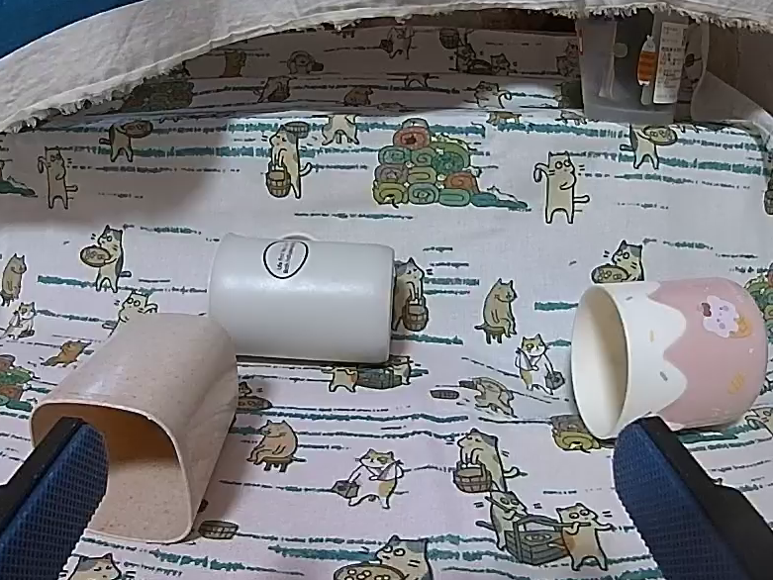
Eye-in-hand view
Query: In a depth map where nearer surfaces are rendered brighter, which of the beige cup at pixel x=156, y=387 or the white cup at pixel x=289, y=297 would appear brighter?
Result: The beige cup
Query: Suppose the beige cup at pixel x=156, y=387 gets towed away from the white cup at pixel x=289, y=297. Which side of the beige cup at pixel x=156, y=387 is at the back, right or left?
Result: Right
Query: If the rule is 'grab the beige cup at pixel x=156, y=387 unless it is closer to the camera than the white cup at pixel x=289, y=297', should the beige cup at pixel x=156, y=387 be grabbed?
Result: No
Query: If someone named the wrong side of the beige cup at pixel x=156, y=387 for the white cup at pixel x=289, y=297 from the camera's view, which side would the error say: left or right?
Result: Left
